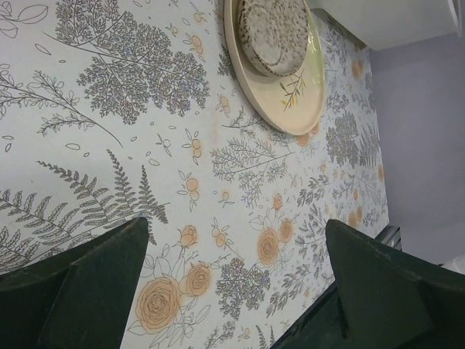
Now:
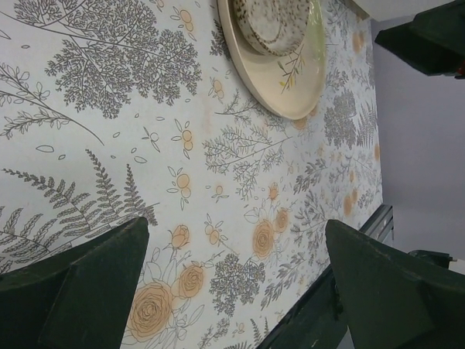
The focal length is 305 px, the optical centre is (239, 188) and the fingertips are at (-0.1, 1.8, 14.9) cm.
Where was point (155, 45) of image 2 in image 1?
[170, 64]
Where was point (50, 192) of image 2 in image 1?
[75, 184]
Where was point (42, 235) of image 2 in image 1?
[66, 222]
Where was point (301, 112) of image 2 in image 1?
[303, 129]
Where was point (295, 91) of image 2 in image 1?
[296, 110]
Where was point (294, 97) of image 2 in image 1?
[296, 115]
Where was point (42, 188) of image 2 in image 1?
[68, 180]
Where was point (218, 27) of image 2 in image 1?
[225, 51]
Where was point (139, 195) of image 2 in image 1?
[152, 194]
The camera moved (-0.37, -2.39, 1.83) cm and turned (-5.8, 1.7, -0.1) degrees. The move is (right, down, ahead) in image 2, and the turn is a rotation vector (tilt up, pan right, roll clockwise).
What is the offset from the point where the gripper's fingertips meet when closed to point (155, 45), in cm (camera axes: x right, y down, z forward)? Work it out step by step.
Match in image 1: (170, 64)
Lens distortion: small
Without the rotation = (170, 64) rotated by (5.8, -1.7, 0.1) degrees = (157, 25)
Shift in y = 25 - 45 = -20 px
Pixels from centre = 25 - 188 = -163 px
Depth = (focal length × move down - pixels from centre × move ahead) / shift = (305 × (-2.39) - (-163) × 1.83) / (-20) = (-728.95 - (-298.29)) / (-20) = -430.66 / (-20) = 21.5 cm
Right of the camera ≈ -6.0 cm
Down from the camera ≈ -10.3 cm
From the fingertips = (right, down, depth) - fingertips = (-6.0, -10.3, 21.5) - (-0.1, 1.8, 14.9) = (-5.9, -12.1, 6.6) cm
If I closed now, would that point be between the fingertips? no
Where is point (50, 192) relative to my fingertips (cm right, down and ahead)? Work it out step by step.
Match in image 1: (75, 184)
Lens distortion: small
Without the rotation = (75, 184) rotated by (5.8, -1.7, 0.1) degrees = (62, 152)
Shift in y = 152 - 192 = -40 px
Pixels from centre = 152 - 188 = -36 px
Depth = (focal length × move down - pixels from centre × move ahead) / shift = (305 × (-2.39) - (-36) × 1.83) / (-40) = (-728.95 - (-65.88)) / (-40) = -663.07 / (-40) = 16.6 cm
Right of the camera = (x - centre x) × depth / focal length = (50 - 239) × 16.6 / 305 = -10.3 cm
Down from the camera = (y - centre y) × depth / focal length = (192 - 188) × 16.6 / 305 = 0.2 cm
From the fingertips = (right, down, depth) - fingertips = (-10.3, 0.2, 16.6) - (-0.1, 1.8, 14.9) = (-10.2, -1.6, 1.7) cm
If I closed now, would that point be between the fingertips? no
